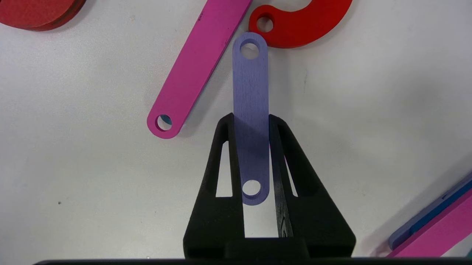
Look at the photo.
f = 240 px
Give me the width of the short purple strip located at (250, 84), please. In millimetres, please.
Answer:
17 millimetres.
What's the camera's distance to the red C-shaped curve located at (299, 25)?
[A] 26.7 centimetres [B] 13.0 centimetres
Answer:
B
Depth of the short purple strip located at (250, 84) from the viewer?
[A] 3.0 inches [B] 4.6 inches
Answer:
B
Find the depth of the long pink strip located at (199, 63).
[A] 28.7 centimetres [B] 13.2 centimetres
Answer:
B
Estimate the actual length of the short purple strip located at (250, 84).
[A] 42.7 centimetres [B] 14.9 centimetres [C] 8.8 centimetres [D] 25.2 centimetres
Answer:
C
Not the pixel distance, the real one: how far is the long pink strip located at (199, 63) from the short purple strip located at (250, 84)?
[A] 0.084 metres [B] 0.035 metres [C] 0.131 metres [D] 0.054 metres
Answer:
B
